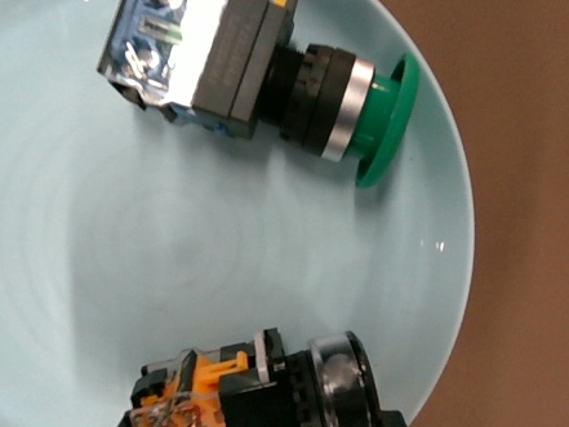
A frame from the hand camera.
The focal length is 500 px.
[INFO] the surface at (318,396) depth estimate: 13.5 centimetres
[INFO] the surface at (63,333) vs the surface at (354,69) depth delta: 2.2 centimetres
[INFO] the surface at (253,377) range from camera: 13.7 centimetres
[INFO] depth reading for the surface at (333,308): 16.2 centimetres
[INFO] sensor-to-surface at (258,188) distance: 15.9 centimetres
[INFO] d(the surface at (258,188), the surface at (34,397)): 9.7 centimetres
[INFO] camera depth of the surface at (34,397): 15.6 centimetres
